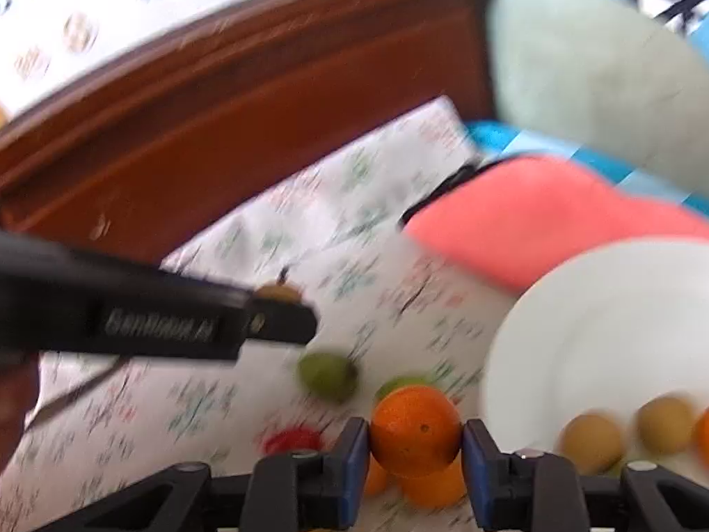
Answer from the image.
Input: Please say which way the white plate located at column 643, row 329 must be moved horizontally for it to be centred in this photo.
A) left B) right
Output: A
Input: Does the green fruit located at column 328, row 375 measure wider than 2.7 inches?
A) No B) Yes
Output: A
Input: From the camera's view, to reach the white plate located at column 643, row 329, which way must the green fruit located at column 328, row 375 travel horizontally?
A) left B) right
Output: B
